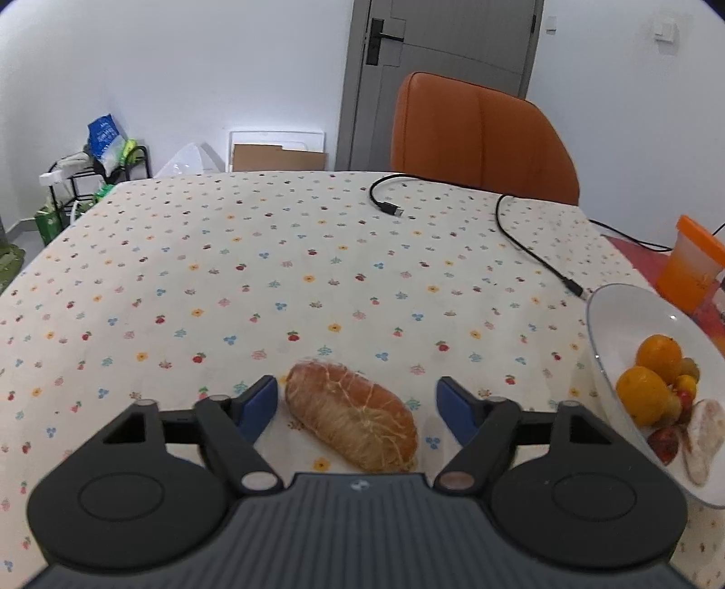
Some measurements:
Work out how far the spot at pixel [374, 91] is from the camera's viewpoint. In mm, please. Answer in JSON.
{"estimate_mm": 1316}

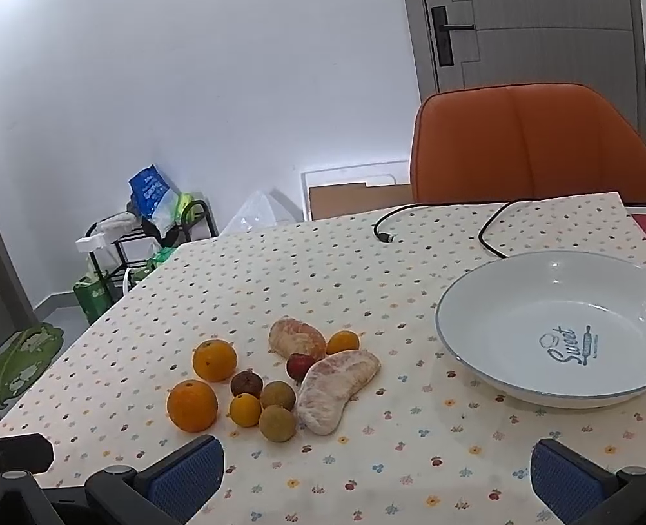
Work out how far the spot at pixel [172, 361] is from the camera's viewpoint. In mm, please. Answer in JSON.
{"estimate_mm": 465}

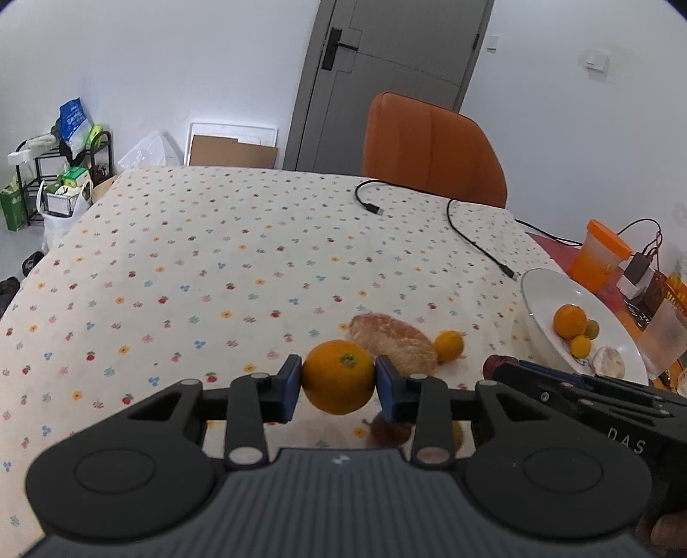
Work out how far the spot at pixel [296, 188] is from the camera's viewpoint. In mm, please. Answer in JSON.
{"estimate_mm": 421}

